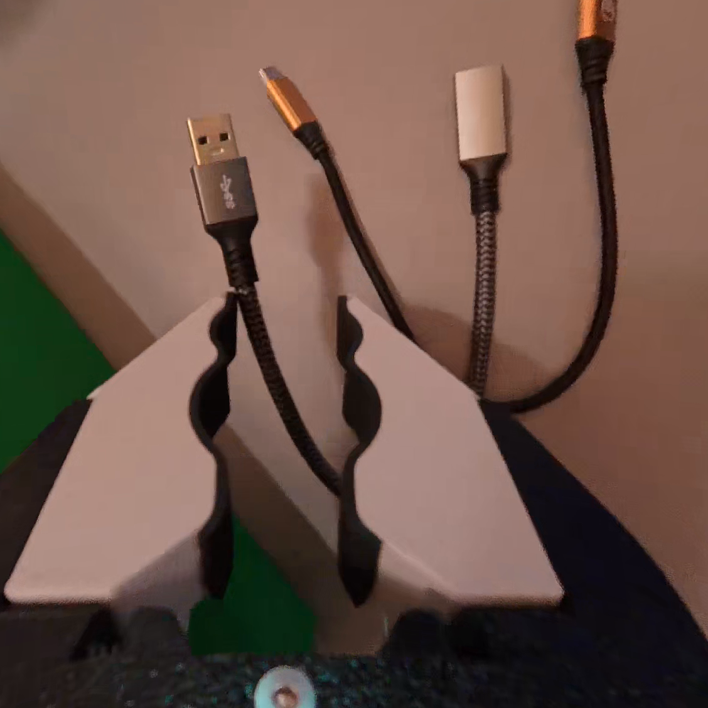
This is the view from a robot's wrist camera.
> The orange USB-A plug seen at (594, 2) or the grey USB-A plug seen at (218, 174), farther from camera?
orange USB-A plug
